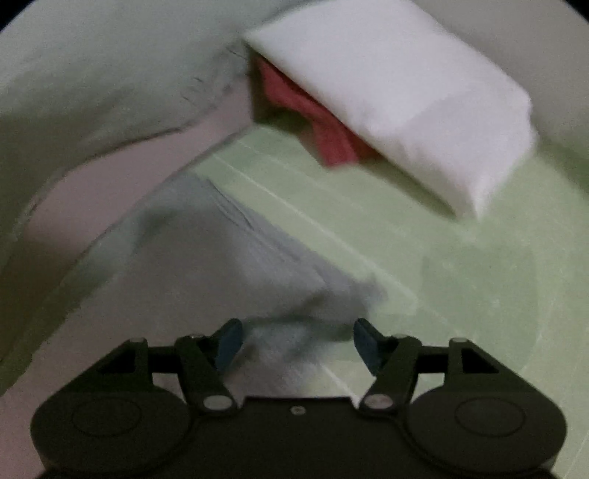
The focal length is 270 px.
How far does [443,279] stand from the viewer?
0.577 ft

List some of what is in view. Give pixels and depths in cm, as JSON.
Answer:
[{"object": "grey-blue garment", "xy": [235, 250], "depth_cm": 22.6}, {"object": "green sheet", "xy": [423, 265], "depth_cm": 18.6}, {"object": "red cloth", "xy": [312, 114], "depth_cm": 26.9}, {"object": "white pillow", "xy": [415, 99], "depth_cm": 20.8}]

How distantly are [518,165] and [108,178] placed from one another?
437 millimetres

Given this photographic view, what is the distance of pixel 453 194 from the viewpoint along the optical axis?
0.19m

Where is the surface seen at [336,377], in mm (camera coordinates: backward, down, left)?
(-152, 72, -21)

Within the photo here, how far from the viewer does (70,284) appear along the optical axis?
0.784 ft

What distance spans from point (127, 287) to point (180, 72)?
217mm

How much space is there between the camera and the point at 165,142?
25.3 cm

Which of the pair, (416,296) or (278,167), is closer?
(416,296)

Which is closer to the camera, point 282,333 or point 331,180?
point 282,333

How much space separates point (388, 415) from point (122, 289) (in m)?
0.26

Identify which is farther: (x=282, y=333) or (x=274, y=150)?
(x=274, y=150)

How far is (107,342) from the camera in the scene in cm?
19.3

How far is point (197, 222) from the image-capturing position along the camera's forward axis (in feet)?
0.84

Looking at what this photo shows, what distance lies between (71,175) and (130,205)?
0.312 feet

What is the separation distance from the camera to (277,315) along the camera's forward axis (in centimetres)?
18.4

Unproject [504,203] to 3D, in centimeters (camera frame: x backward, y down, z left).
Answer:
(-20.3, -5.0, -19.2)

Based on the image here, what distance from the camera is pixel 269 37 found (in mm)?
251
